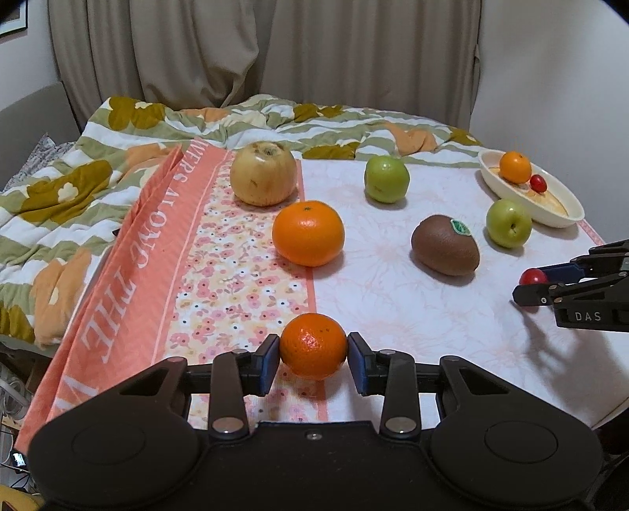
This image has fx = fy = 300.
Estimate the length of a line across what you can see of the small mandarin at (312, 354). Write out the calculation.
True span: about 3.4 cm
Endpoints: (309, 379), (318, 313)
Apparent span = sqrt((318 - 309)^2 + (379 - 313)^2) = 67 px
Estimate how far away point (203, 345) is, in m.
0.19
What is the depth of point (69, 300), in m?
0.43
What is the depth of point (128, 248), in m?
0.22
